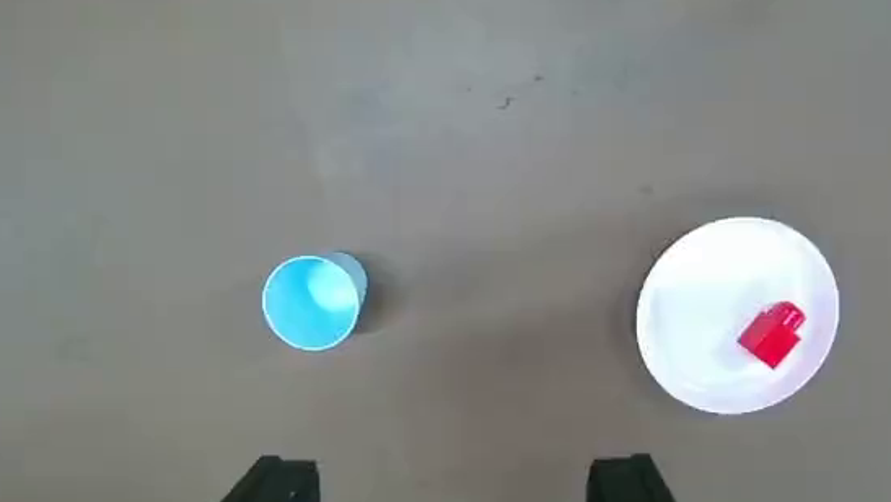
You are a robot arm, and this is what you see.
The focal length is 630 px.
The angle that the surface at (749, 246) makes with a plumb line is 84°.
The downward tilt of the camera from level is 80°.
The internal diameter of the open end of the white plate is 6.7 in.
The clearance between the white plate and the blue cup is 9.4 in.
